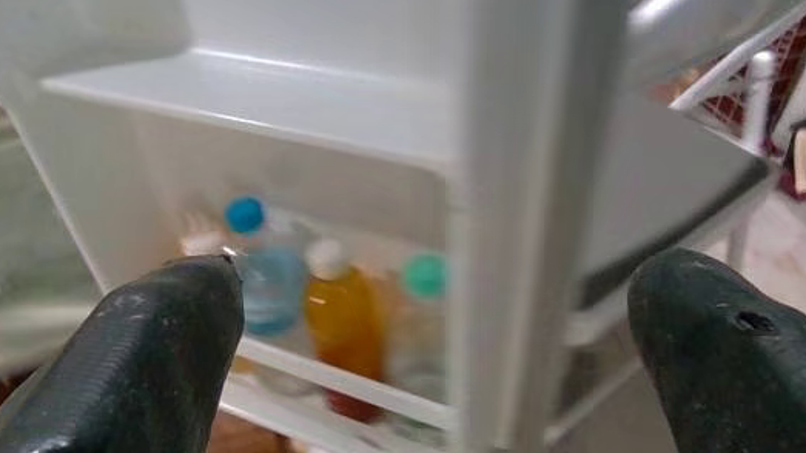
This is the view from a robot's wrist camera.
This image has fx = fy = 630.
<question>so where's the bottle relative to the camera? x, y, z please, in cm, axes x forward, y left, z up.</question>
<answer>(50.1, 4.4, -4.8)</answer>
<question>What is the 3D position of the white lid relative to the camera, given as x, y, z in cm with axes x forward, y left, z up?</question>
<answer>(48.4, 5.3, -0.5)</answer>
